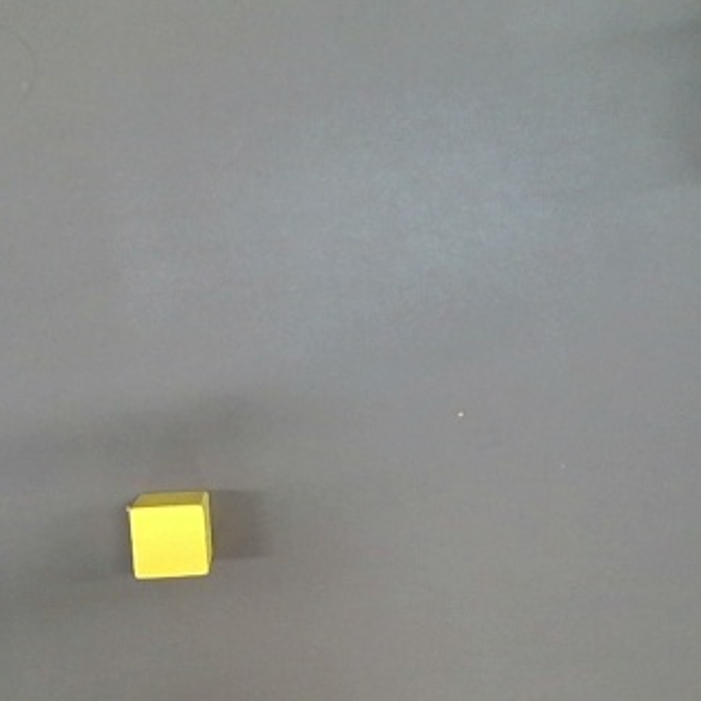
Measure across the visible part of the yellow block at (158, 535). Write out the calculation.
True size ~ 5.4 cm
Edge pixels: (130, 537), (211, 532)
Apparent size = sqrt((211 - 130)**2 + (537 - 532)**2) = 81 px
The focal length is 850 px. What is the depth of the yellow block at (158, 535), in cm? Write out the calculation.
Distance from the camera = focal length * true size / apparent size = 850 * 5.4 / 81 = 56.7 cm
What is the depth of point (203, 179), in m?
0.57
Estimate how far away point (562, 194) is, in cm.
56.5
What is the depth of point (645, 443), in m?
0.59
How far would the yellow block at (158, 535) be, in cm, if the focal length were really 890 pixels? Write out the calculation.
Distance from the camera = focal length * true size / apparent size = 890 * 5.4 / 81 = 59.3 cm
